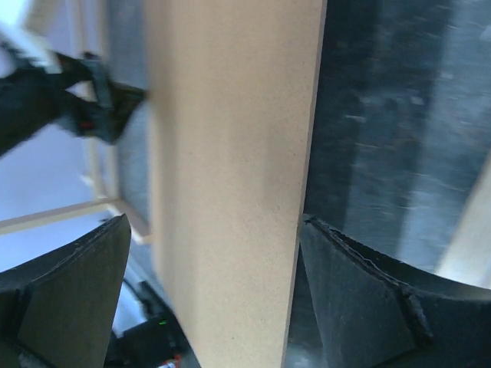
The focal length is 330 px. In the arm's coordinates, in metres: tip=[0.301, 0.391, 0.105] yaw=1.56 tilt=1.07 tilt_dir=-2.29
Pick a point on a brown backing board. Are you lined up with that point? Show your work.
Brown backing board: pixel (233, 49)
Where the gripper would land if lowered vertically: (340, 187)
Error right in the picture ≈ -0.101 m
Error up in the picture ≈ 0.088 m
Picture right, in the arm's axes = (cos(yaw), sin(yaw)) = (cos(1.56), sin(1.56)) = (0.011, 1.000)
Picture up, in the arm's axes = (-sin(yaw), cos(yaw)) = (-1.000, 0.011)
Move = error right * picture right + error up * picture up = -0.101 * (0.011, 1.000) + 0.088 * (-1.000, 0.011) = (-0.089, -0.100) m
Target = tip + move = (0.301, 0.391) + (-0.089, -0.100) = (0.212, 0.291) m
Length of the move = sqrt((-0.089)^2 + (-0.100)^2) = 0.134 m
Lined up (within 0.02 m)? 0.134 >= 0.02, so no
